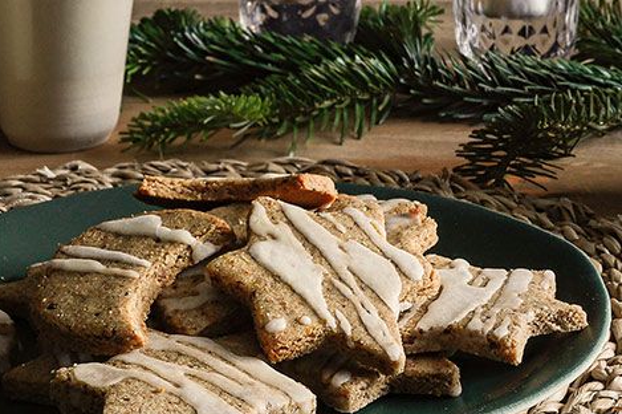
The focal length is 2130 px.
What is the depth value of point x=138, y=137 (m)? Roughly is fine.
0.82m.
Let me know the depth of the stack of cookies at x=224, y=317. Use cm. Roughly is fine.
60cm.
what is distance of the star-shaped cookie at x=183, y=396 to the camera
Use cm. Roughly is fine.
56cm.
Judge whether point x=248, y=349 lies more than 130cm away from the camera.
No.
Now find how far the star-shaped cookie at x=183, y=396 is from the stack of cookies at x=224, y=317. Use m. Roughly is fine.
0.05m.
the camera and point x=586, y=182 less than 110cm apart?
Yes.
